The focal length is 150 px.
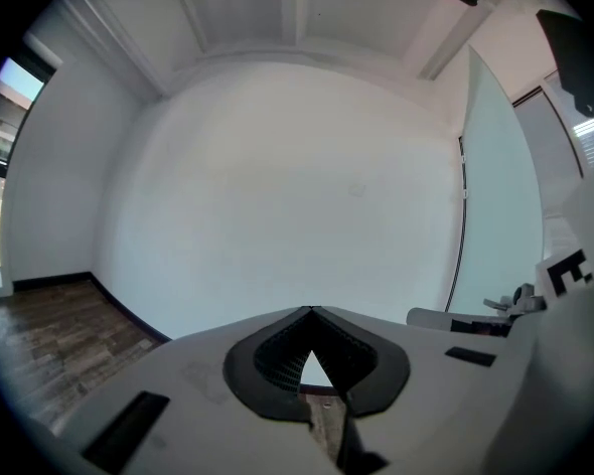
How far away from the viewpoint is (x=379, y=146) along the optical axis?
84.9 cm

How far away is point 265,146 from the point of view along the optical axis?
860 mm

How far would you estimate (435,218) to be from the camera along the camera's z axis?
836 mm

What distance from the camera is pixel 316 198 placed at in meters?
0.853

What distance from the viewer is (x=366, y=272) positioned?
846 mm

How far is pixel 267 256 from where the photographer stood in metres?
0.854

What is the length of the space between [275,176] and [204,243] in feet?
1.922

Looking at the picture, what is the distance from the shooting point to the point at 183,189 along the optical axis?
2.834 feet

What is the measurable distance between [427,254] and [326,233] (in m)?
0.735

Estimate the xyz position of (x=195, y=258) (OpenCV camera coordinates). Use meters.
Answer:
(-0.631, 0.131, 0.858)

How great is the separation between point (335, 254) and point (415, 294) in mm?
651

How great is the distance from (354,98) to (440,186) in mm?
944

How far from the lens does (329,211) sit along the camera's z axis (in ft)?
2.794

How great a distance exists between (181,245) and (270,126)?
96.3 cm

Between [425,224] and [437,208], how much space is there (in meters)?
0.181

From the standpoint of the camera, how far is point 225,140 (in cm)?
86.4

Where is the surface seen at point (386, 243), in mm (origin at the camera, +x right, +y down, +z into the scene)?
(545, 37, 845)

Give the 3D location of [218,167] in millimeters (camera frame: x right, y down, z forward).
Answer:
(-501, -441, 862)
